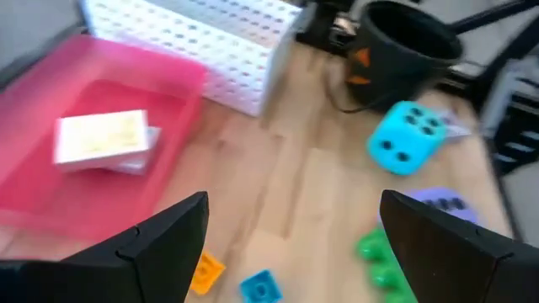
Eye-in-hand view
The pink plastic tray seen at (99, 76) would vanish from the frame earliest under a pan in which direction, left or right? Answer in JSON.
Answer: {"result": "right"}
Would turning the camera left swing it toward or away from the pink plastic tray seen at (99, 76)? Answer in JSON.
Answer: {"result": "toward"}
